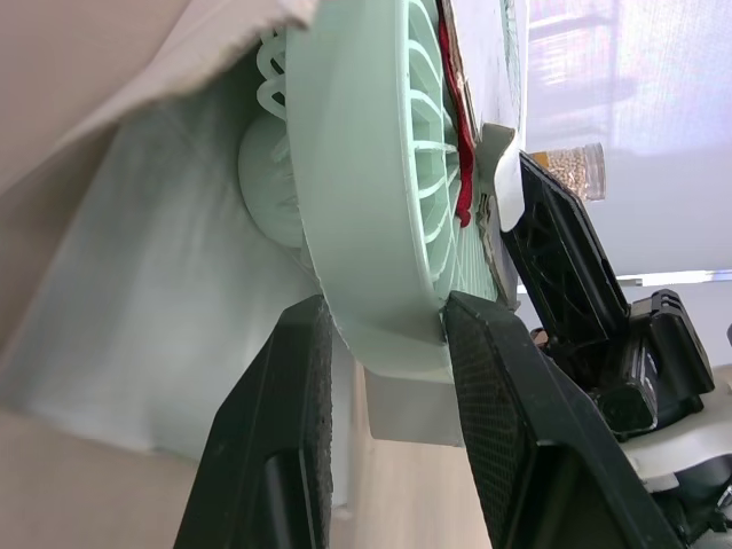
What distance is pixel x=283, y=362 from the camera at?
About 7.0 centimetres
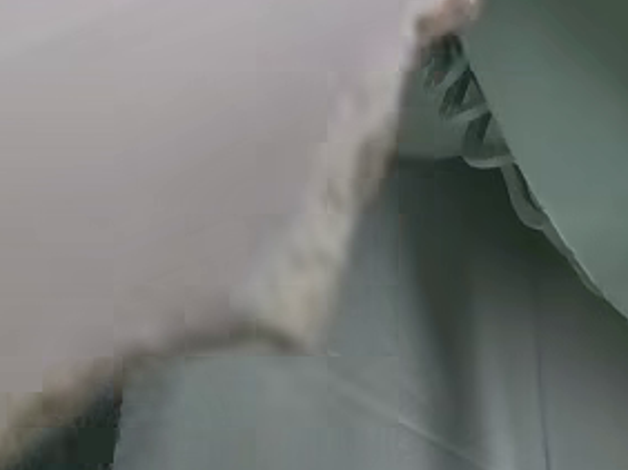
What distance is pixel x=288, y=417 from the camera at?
About 13.2 centimetres
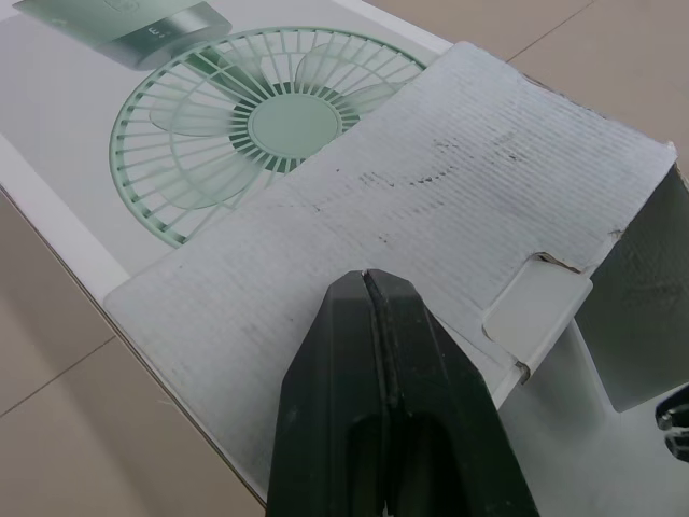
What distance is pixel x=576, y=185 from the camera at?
About 12.5 centimetres
